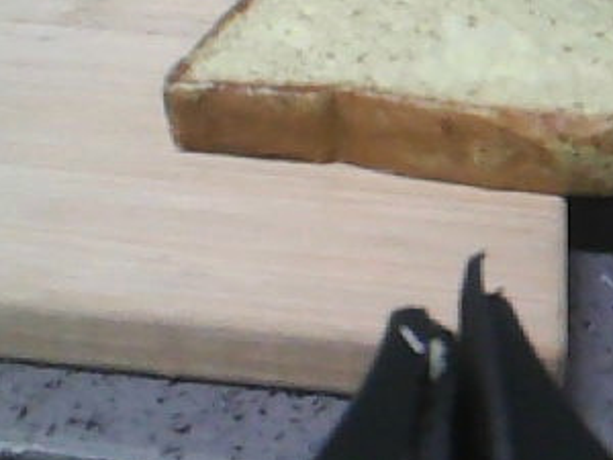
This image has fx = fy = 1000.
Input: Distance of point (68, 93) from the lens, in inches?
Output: 10.5 inches from the camera.
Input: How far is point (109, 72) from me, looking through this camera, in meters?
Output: I'd say 0.275 meters.
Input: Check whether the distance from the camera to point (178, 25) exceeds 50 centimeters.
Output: no
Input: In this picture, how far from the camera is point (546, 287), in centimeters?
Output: Maybe 20.1 centimeters.
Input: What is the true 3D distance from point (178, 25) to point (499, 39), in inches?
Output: I get 4.0 inches.
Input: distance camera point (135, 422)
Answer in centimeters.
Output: Its depth is about 20.0 centimeters.
